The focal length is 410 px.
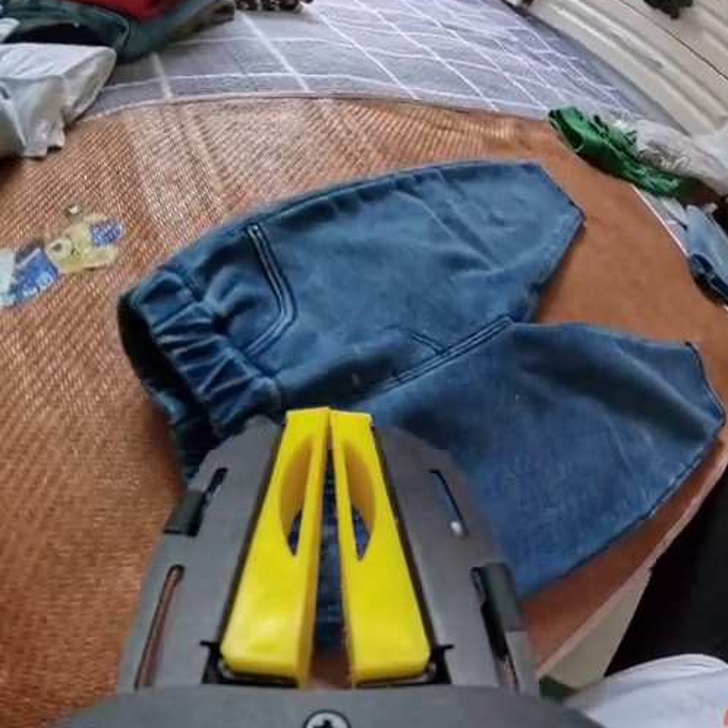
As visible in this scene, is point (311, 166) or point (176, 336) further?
point (311, 166)

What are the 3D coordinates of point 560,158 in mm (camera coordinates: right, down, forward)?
(406, -429, 755)

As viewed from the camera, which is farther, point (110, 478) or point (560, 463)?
point (560, 463)

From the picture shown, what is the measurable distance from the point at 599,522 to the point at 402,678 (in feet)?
1.133

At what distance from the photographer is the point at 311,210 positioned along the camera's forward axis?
397mm

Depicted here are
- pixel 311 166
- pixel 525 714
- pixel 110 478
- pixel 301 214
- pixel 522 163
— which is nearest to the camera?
pixel 525 714

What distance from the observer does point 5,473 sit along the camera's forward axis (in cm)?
21.1

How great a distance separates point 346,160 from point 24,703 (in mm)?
632

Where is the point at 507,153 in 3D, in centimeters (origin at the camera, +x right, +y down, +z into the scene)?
(26.2, -38.5, 68.3)

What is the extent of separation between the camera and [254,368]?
0.272 meters

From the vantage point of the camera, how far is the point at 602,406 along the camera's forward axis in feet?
1.276

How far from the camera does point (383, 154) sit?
54.2cm

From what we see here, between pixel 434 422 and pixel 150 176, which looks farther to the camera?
pixel 150 176

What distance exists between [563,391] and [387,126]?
18.63 inches

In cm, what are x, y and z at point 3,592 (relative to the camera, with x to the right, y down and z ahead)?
(-23.1, 14.1, 17.3)

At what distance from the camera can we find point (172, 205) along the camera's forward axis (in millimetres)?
379

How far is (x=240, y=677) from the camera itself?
0.054m

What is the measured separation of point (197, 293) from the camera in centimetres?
28.0

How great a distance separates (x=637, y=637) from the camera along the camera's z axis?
0.455 m

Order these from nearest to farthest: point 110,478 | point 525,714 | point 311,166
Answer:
1. point 525,714
2. point 110,478
3. point 311,166

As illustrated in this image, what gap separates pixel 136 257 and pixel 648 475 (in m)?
0.553

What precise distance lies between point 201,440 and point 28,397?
15.0 cm

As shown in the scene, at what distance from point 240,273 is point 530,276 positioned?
0.322 metres
